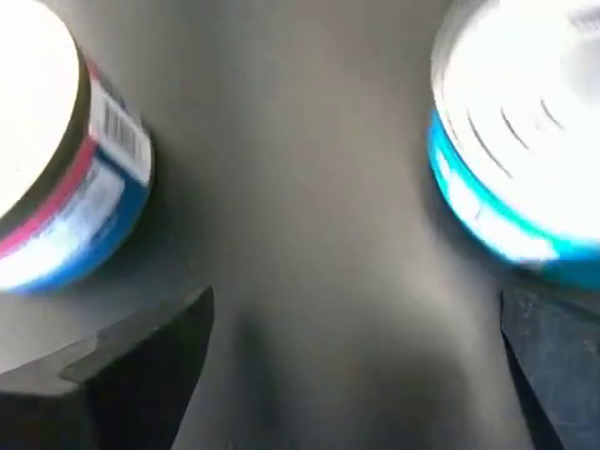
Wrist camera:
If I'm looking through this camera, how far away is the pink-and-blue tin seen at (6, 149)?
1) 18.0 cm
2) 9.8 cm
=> 2
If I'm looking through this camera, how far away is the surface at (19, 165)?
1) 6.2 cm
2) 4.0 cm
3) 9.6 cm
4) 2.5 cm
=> 3
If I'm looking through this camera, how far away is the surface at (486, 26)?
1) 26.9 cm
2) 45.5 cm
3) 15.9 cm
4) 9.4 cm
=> 4
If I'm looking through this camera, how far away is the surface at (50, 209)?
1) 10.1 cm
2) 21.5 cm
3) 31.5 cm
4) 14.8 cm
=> 1
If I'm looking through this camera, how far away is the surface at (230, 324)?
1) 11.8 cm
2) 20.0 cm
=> 1
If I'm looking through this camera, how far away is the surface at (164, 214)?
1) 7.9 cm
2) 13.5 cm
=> 2
